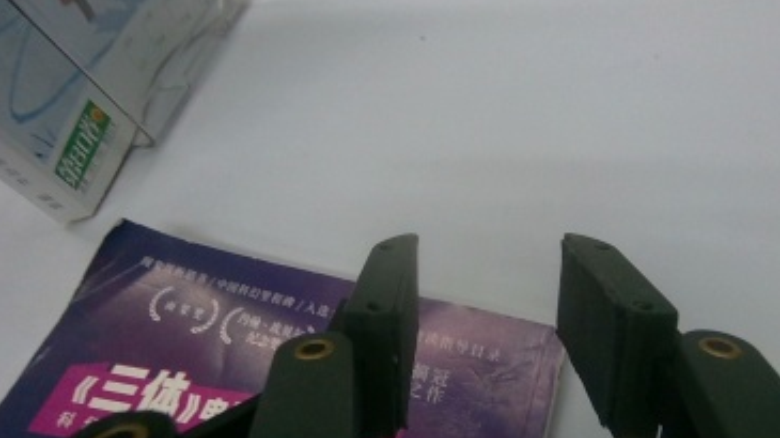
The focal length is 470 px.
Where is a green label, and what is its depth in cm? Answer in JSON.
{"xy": [90, 127], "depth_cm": 22.8}
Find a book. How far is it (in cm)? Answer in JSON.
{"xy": [182, 313], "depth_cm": 17.6}
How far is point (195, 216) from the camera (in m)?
0.217
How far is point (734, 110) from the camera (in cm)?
19.2
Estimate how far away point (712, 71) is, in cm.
20.5
